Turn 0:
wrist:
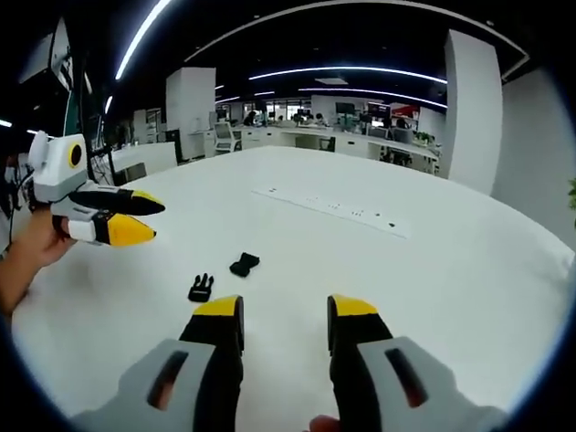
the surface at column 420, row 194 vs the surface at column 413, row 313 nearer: The surface at column 413, row 313
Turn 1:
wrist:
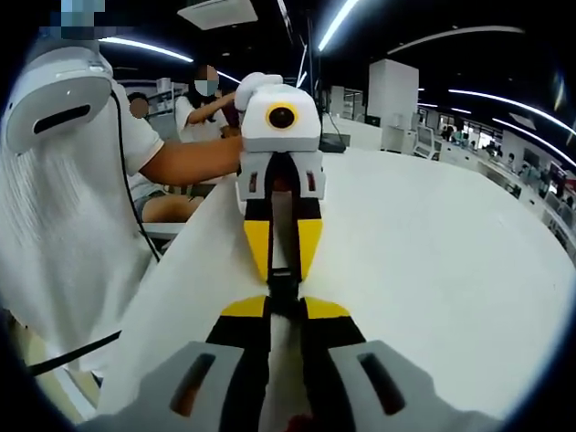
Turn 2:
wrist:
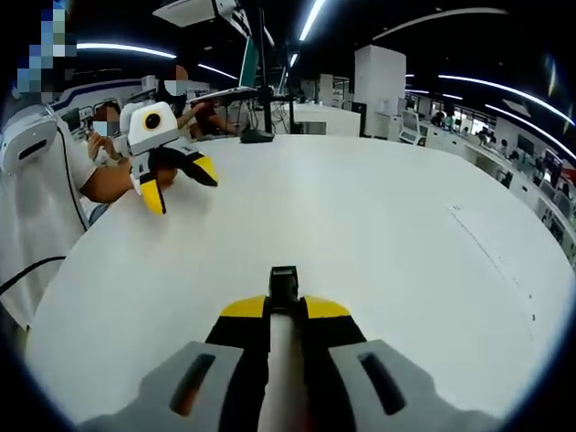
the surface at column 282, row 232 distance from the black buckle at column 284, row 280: 8 cm
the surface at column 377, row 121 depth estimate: 378 cm
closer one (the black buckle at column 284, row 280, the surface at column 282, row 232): The black buckle at column 284, row 280
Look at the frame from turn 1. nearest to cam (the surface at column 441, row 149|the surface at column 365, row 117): The surface at column 441, row 149
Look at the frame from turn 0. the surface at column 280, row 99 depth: 493 cm
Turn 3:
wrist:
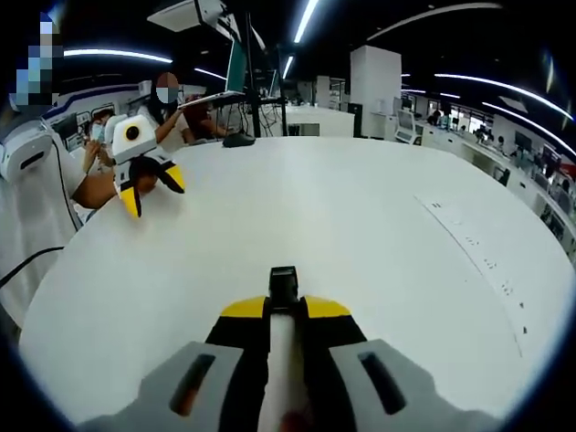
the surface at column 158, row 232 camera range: 21 cm
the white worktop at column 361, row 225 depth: 22 cm
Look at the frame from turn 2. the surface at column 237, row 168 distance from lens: 37 cm
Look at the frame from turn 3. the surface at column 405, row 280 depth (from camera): 14 cm
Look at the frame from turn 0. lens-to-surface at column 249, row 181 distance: 45 cm
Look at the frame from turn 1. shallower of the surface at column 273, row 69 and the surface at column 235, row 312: The surface at column 235, row 312
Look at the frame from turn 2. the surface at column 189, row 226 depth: 21 cm
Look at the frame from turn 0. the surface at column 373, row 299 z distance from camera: 16 cm
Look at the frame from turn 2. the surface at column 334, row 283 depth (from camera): 15 cm
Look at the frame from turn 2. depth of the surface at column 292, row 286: 13 cm
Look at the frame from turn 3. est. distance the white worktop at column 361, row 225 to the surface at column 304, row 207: 8 cm
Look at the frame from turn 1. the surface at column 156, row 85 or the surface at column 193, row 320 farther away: The surface at column 156, row 85
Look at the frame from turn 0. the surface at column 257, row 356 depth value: 11 cm
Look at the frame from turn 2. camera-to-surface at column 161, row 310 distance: 12 cm
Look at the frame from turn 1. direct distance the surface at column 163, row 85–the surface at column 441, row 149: 668 cm
